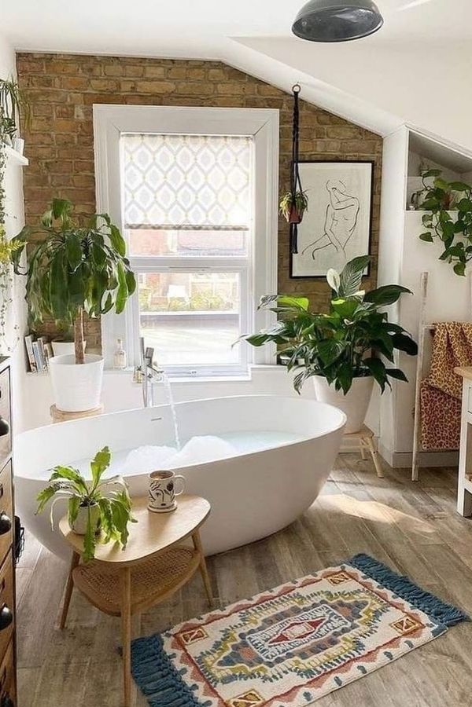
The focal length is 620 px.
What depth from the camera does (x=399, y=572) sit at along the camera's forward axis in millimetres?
2758

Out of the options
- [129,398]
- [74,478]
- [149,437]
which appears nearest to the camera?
[74,478]

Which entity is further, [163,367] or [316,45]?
[163,367]

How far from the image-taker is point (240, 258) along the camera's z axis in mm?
4262

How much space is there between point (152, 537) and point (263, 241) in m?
2.56

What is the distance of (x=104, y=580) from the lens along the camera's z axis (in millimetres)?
2230

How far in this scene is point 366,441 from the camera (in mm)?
3920

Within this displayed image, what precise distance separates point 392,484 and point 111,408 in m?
1.90

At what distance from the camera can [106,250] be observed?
11.5 ft

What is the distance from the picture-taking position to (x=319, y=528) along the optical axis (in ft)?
10.4

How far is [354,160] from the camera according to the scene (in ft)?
13.7

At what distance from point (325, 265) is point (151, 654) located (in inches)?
111

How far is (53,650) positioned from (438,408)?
8.51 feet

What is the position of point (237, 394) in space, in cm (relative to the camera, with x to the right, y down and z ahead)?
(1, 29, 429)

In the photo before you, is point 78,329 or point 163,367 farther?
point 163,367

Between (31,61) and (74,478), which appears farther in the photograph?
(31,61)

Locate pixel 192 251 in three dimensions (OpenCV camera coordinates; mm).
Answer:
(-298, -695, 4223)

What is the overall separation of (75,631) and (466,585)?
5.32ft

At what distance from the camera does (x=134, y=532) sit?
7.06 feet

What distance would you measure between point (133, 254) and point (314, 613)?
2648mm

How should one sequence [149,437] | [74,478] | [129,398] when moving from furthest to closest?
1. [129,398]
2. [149,437]
3. [74,478]

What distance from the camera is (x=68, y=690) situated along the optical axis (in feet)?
6.63

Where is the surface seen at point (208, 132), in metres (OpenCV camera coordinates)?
(-0.18, -1.45, 4.05)
